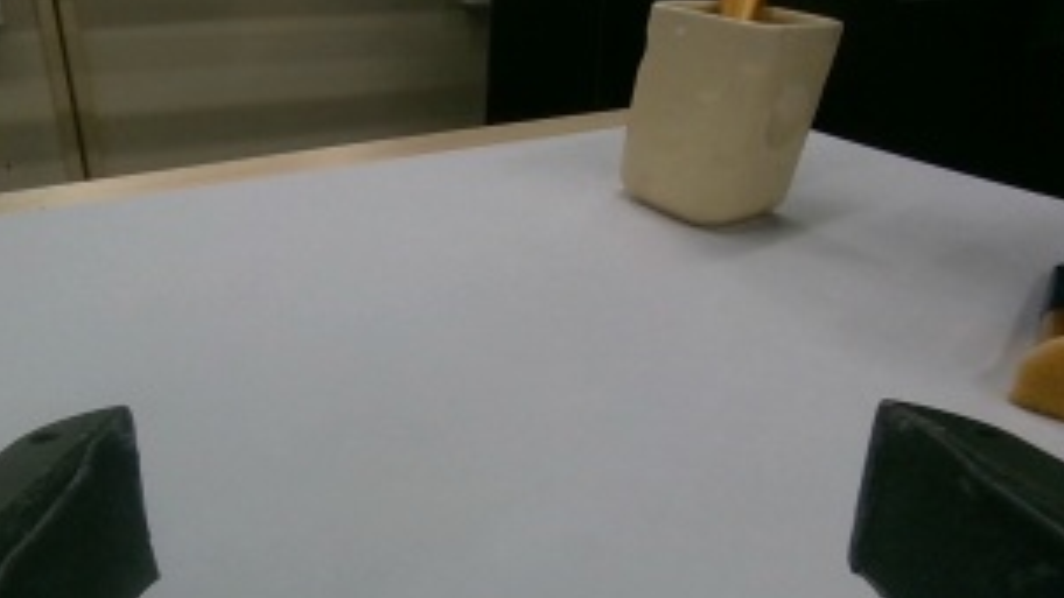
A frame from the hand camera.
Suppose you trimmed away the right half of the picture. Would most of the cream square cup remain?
no
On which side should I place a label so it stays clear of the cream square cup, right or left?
left
